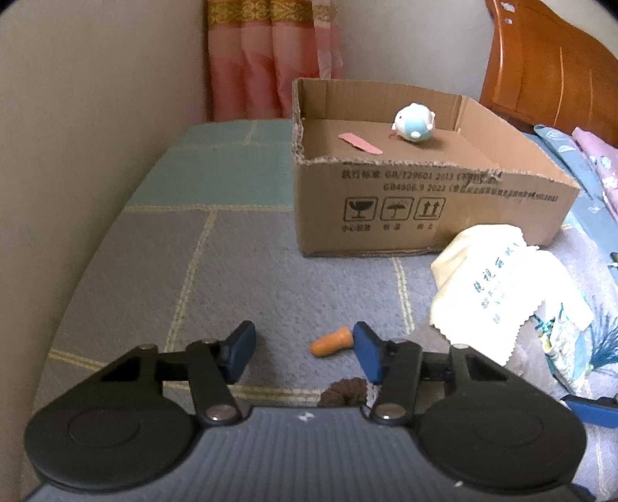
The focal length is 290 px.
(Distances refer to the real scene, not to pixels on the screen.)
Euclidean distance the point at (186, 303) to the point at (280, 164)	7.2 in
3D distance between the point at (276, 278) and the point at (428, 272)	4.4 in
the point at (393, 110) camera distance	13.9 in
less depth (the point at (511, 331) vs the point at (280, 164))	the point at (511, 331)
